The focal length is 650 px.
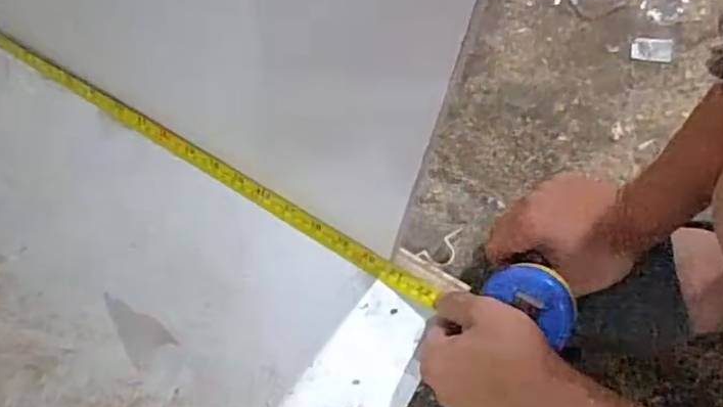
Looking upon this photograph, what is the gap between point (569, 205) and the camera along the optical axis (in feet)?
1.73

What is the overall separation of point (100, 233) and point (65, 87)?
0.14 meters

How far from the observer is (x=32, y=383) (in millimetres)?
482

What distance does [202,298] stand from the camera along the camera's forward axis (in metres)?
0.51

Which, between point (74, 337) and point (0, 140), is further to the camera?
point (0, 140)

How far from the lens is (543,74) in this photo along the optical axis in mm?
647

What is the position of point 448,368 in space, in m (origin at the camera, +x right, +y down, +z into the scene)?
(0.056, 0.107, 0.425)

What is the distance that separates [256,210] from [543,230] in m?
0.23

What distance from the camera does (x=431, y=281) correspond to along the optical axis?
0.51m

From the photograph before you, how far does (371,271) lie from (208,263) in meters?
0.13

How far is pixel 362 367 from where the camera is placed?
49.7 centimetres

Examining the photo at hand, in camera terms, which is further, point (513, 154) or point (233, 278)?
point (513, 154)

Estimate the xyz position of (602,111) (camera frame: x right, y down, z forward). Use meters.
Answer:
(0.229, -0.087, 0.635)

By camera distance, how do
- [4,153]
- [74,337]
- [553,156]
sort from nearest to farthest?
[74,337], [4,153], [553,156]

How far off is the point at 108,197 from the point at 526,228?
34.3 centimetres

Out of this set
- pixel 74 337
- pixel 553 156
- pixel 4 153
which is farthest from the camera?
pixel 553 156

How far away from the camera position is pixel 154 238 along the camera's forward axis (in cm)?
52.3

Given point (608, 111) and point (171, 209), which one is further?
point (608, 111)

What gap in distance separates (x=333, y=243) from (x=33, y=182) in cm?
26.1

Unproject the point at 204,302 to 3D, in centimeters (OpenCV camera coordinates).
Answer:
(-12.4, 7.8, 50.5)

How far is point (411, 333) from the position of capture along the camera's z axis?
50.5 cm

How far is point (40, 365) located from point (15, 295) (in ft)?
0.20

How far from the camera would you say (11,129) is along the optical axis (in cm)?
55.5
